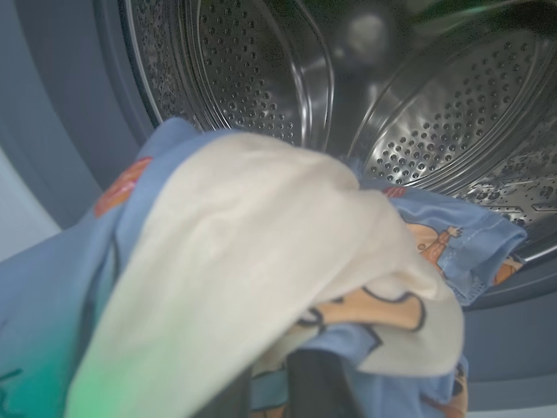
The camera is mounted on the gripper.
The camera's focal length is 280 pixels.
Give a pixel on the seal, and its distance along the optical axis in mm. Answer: (543, 330), 138 millimeters
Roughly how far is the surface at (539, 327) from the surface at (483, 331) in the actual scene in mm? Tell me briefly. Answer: Straight-line distance, the surface at (539, 327) to the surface at (483, 331): 27 millimeters.
